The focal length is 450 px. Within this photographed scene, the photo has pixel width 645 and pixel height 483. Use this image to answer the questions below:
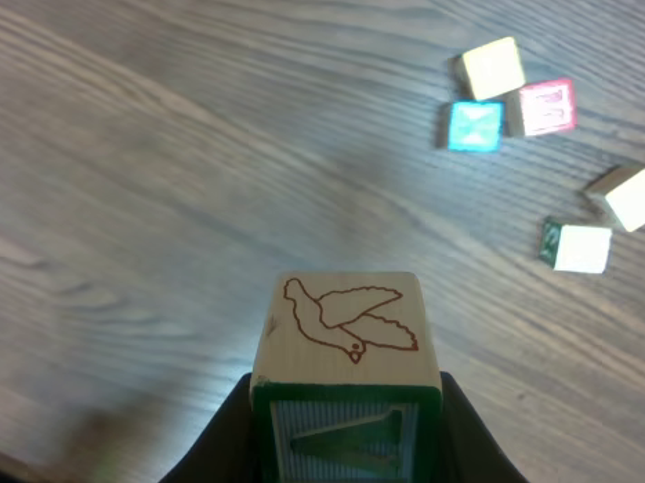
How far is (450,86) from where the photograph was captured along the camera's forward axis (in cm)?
29.9

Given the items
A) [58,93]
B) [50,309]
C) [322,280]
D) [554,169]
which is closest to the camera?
[322,280]

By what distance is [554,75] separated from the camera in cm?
29.1

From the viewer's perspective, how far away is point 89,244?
34.9cm

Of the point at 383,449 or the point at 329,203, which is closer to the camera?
the point at 383,449

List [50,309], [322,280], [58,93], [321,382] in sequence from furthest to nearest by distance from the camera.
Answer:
[50,309] → [58,93] → [322,280] → [321,382]

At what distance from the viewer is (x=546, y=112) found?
0.267 m

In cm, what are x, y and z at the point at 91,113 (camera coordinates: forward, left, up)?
(32.7, 16.5, 9.2)

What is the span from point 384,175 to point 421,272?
7.6 centimetres

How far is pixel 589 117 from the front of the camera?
294mm

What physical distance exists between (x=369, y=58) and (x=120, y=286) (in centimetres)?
25.2

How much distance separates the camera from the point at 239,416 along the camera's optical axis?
75mm

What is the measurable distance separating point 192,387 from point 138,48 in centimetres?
25.8

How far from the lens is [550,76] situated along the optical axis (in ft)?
0.955

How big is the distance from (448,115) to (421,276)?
4.56 inches

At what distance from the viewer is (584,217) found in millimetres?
307

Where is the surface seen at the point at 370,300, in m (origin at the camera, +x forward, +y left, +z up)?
(0.091, -0.010, -0.012)

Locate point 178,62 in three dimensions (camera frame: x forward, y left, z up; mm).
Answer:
(313, 99, 124)

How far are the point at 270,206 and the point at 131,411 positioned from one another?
212 millimetres

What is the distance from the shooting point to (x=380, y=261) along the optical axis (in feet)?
1.079

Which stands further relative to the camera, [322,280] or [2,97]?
[2,97]

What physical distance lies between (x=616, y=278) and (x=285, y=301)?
0.313m
